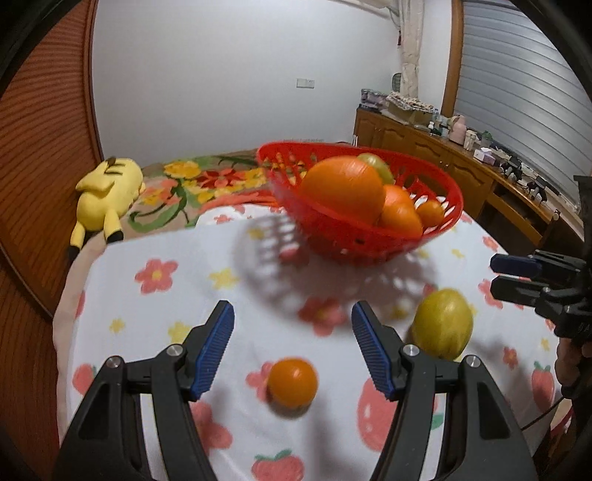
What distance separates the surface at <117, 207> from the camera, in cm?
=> Depth: 61.2 cm.
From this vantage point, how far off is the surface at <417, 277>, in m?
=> The surface at <417, 277> sits about 0.249 m away.
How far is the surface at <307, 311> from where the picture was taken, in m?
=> Depth: 0.207 m.
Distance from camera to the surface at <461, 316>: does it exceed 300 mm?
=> no
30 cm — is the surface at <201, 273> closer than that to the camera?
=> yes
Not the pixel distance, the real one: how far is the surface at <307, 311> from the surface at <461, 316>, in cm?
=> About 14.0 cm, straight-line.
